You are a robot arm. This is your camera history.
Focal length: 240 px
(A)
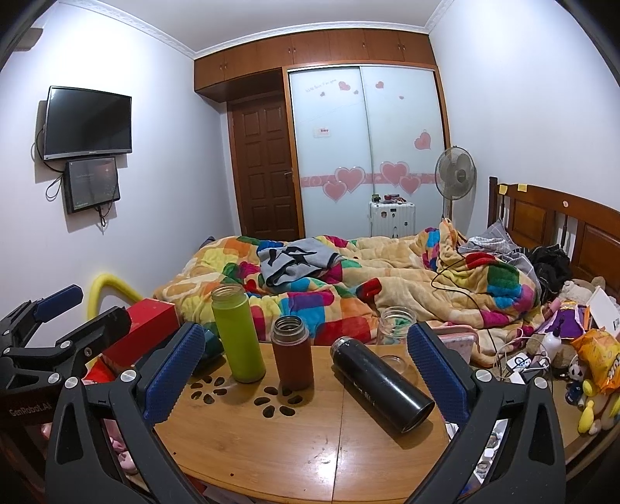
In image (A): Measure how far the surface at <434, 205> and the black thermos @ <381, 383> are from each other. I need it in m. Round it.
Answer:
2.3
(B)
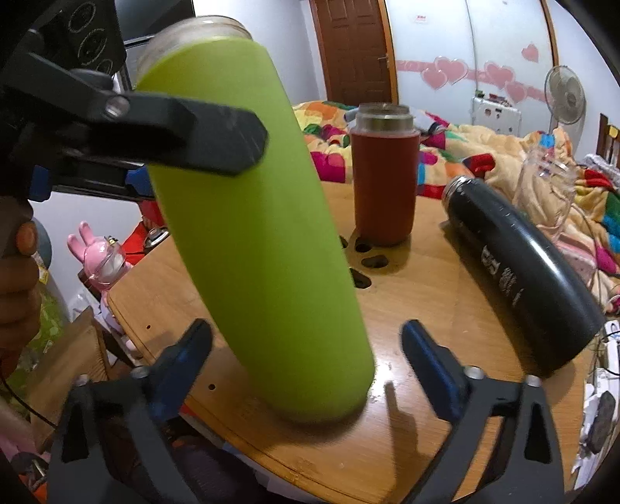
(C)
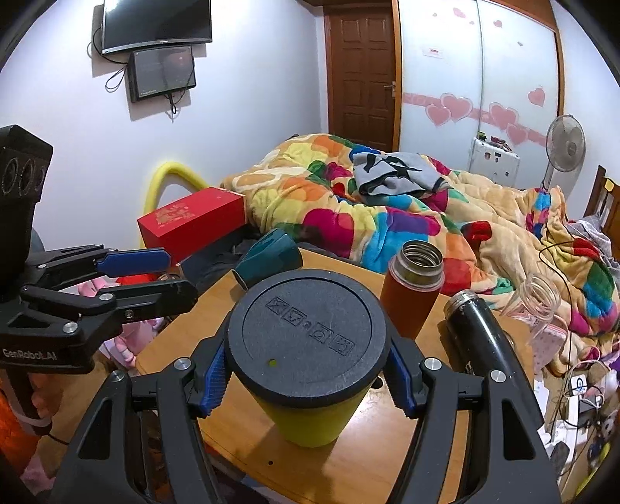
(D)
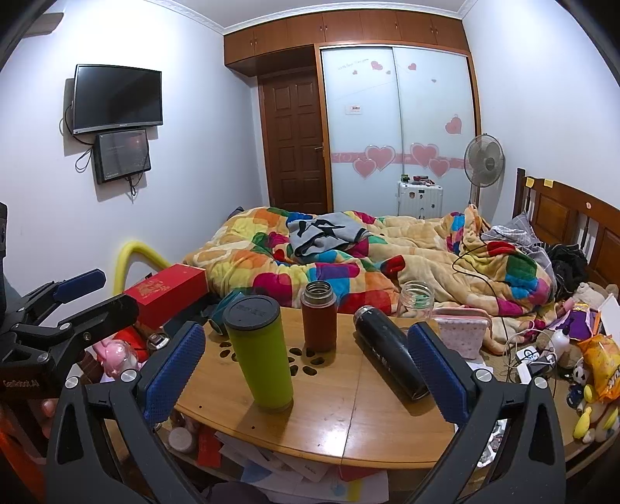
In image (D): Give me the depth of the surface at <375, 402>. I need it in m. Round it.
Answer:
0.3
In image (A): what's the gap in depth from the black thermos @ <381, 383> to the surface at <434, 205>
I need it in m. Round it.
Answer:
1.8
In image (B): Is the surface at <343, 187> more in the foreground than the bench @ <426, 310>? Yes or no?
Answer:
No
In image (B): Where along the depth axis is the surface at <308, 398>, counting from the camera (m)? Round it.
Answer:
0.1
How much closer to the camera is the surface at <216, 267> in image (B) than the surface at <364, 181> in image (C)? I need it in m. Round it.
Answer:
0.7
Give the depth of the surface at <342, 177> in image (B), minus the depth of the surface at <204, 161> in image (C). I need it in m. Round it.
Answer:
-0.9
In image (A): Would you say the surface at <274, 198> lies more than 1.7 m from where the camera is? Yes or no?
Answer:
Yes
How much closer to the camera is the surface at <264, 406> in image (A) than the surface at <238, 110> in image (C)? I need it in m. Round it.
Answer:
1.1
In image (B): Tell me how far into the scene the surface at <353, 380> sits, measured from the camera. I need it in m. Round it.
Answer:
0.1
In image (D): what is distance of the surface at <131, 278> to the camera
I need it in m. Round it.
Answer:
1.2
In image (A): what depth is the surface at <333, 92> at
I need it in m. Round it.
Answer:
1.9
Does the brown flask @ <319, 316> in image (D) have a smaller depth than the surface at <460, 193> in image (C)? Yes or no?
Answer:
Yes
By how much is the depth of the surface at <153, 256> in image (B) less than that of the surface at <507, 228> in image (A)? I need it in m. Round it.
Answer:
0.9
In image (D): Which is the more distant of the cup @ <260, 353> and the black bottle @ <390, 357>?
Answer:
black bottle
